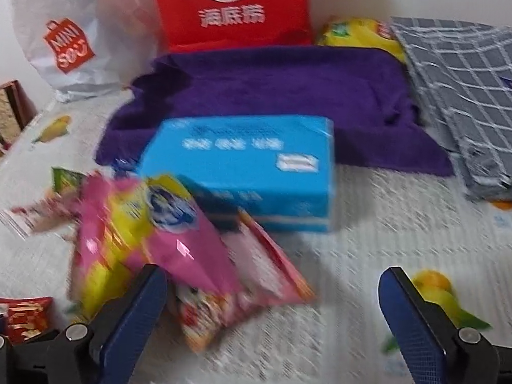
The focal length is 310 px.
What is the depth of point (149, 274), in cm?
10.2
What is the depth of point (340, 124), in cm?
33.4
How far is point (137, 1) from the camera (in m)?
0.429
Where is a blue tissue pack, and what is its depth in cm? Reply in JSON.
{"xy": [269, 167], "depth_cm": 22.3}
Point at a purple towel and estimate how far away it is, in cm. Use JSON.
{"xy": [357, 88], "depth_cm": 38.2}
